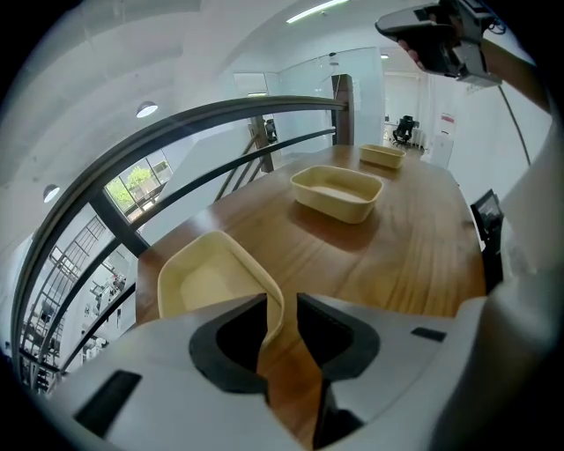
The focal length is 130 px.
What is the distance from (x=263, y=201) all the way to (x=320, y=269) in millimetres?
216

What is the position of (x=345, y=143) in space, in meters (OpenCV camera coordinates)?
(0.658, -0.845, 1.120)

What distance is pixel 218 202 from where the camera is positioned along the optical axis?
1.210ft

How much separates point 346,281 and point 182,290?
0.22 m

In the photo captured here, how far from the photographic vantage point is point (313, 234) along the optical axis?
0.21m

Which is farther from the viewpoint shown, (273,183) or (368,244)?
(273,183)

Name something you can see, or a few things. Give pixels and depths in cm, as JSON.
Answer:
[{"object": "dark railing", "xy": [221, 115], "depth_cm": 35.3}]

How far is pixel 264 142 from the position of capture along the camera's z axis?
203.4 cm

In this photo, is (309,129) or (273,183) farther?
(309,129)

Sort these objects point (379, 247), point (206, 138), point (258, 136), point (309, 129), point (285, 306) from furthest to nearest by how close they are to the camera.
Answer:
point (309, 129) > point (258, 136) > point (206, 138) > point (379, 247) > point (285, 306)

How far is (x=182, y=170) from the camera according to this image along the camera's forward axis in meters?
1.48

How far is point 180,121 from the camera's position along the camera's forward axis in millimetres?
276

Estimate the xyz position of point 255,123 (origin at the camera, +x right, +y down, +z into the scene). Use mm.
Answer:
(-408, -1676, 1805)

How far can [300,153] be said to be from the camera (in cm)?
380.5

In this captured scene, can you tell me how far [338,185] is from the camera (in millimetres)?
286

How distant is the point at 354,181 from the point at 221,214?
0.32 meters

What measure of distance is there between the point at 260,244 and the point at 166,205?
40.5 centimetres

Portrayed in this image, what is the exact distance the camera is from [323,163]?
0.45 metres
